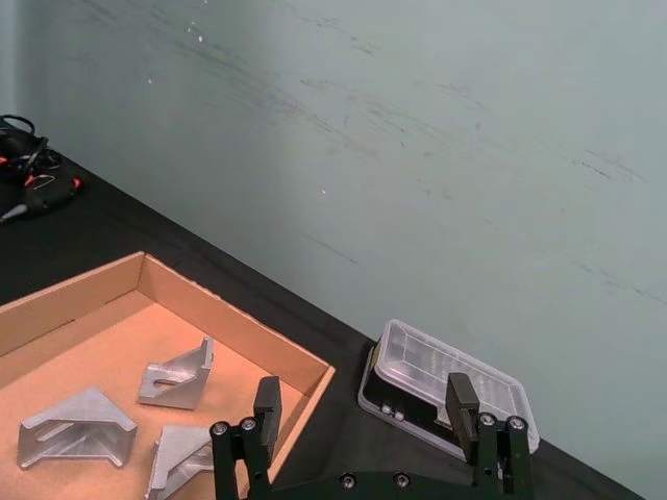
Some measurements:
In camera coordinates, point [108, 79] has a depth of 813 millimeters.
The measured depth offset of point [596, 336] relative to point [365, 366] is 220 millimeters.
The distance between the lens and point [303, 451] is 307 millimeters.
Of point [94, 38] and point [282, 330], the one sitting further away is point [94, 38].
